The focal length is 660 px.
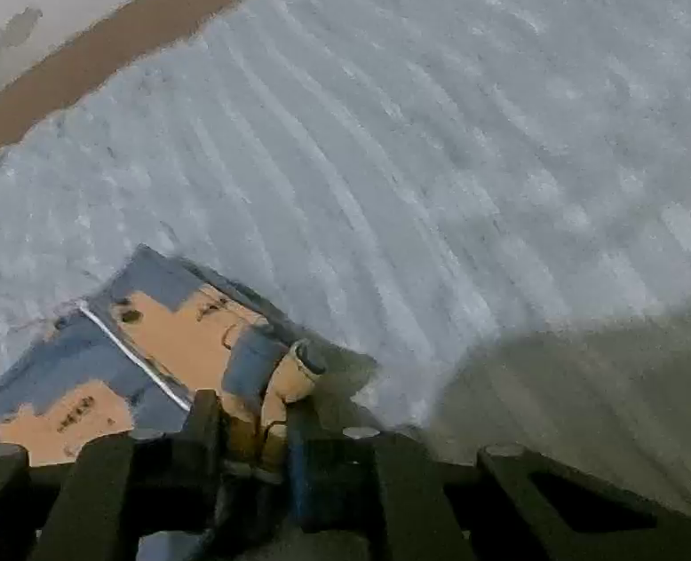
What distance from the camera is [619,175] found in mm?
174

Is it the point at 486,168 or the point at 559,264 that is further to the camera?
the point at 486,168

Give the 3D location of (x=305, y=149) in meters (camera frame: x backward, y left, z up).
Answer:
(-0.258, 0.016, 0.052)

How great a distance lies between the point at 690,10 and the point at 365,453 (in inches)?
8.07

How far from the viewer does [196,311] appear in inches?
7.36

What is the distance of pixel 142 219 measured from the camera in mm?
278

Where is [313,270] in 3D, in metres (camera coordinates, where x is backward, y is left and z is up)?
(-0.208, 0.010, 0.003)

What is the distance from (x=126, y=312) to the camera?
7.72 inches

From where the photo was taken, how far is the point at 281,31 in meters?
0.35

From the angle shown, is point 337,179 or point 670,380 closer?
point 670,380

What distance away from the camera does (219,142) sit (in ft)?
0.97

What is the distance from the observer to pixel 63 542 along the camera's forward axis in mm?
63

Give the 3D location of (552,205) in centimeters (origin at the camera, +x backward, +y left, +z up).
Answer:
(-17.9, -5.8, 2.0)

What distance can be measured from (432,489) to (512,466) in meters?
0.01

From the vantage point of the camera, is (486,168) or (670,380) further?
(486,168)

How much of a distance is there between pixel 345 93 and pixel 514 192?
11.1cm

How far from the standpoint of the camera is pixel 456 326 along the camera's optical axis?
0.17 meters

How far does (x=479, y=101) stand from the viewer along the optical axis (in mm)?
229

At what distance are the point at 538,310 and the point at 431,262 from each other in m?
0.04

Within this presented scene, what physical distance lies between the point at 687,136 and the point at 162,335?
161 millimetres

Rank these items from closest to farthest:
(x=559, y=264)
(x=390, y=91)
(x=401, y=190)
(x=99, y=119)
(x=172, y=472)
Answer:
(x=172, y=472) → (x=559, y=264) → (x=401, y=190) → (x=390, y=91) → (x=99, y=119)

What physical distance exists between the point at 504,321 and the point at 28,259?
242 millimetres

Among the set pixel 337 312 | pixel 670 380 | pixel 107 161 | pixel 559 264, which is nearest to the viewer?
pixel 670 380
